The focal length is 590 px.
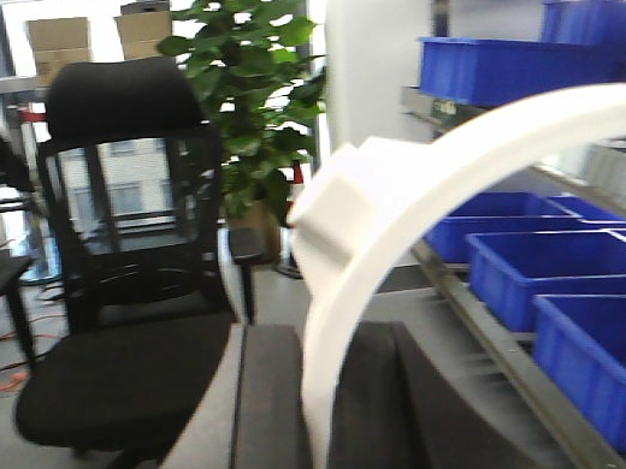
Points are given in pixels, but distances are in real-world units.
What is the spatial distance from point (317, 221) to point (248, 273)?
4.381ft

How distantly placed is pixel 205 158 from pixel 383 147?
156.0 cm

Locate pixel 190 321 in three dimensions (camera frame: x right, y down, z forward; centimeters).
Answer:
(-32.2, 22.9, 158.7)

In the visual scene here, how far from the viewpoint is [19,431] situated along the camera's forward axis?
1248 mm

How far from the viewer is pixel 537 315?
1.50 m

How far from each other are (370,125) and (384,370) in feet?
7.30

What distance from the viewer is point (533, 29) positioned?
2144mm

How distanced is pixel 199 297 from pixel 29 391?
1.573ft

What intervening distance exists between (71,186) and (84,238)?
14.4 centimetres

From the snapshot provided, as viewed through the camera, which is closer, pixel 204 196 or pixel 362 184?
pixel 362 184

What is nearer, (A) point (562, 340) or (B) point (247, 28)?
(A) point (562, 340)

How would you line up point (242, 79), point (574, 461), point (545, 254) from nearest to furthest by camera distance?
point (574, 461), point (545, 254), point (242, 79)

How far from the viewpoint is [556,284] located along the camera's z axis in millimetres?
1463

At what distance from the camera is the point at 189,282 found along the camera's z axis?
167.0 cm

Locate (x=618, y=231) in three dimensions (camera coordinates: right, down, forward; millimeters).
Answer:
(918, -10, 1808)

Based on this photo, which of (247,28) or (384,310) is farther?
(247,28)

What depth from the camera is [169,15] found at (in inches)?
101.05

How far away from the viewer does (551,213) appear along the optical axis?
2.05m

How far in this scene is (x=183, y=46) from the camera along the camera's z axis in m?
2.52

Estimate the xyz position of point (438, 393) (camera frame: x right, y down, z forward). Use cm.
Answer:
(1.8, 2.3, 8.7)

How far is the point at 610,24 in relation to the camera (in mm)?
1661

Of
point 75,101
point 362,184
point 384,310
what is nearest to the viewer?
point 362,184

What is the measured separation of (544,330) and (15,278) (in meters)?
1.19
